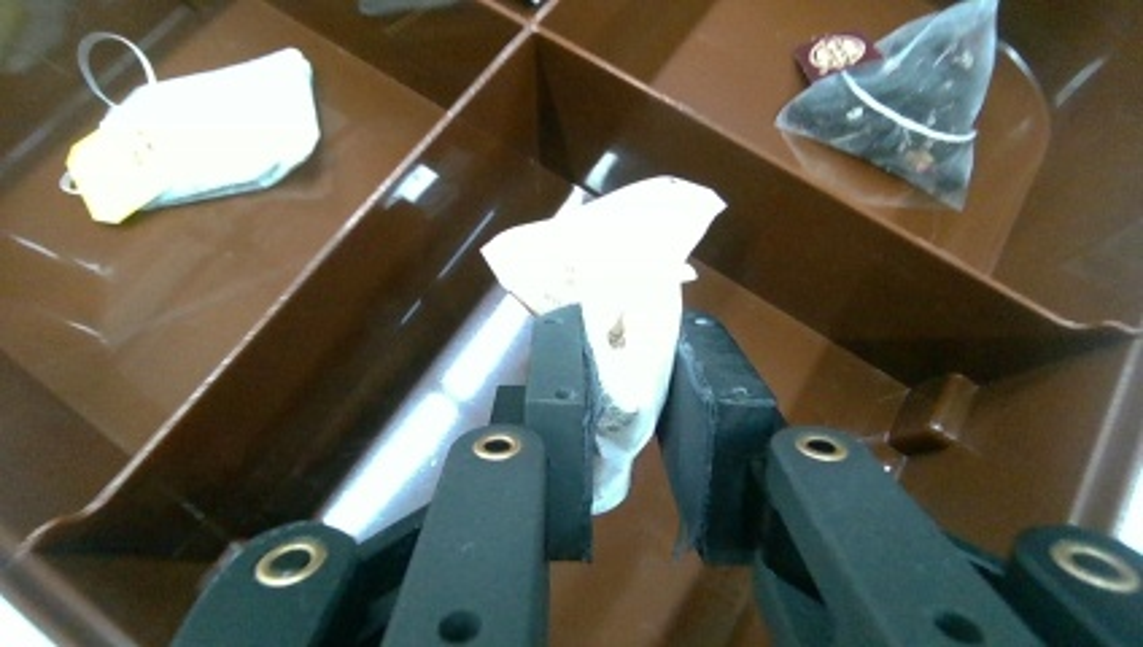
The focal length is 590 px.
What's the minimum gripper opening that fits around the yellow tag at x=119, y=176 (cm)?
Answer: 2.2cm
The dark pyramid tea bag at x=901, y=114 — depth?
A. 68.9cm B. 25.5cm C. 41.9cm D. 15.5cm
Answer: D
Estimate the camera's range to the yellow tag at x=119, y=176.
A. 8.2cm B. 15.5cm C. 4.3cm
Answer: B
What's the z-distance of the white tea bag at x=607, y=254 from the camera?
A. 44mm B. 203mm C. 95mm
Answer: C
